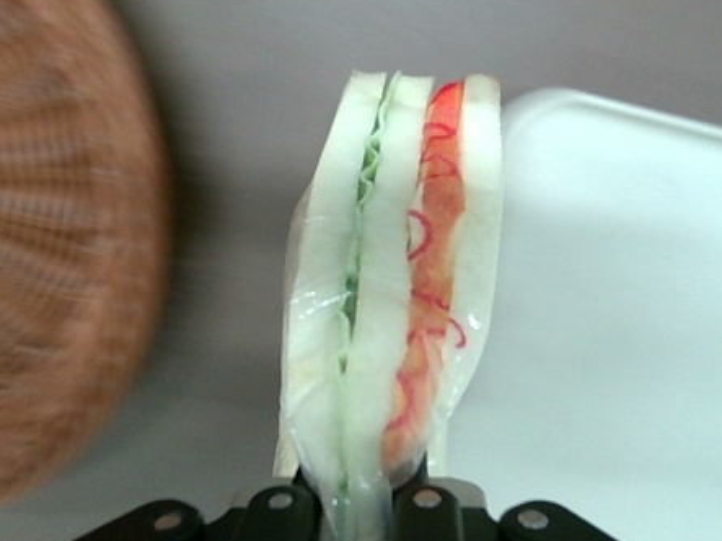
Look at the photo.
Q1. Measured from the camera, is the sandwich at (390, 313) farther than the surface at (683, 512)? Yes or no?
A1. No

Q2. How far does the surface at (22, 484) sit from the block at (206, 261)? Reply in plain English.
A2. I can't see the block here.

Q3. Estimate how far from the lens the surface at (279, 240) is. Reply in plain English.
A3. 28.8 cm.

Q4. how much behind the surface at (334, 343) is the tray at (709, 336)
Reply in plain English.
A4. That's about 15.7 cm.

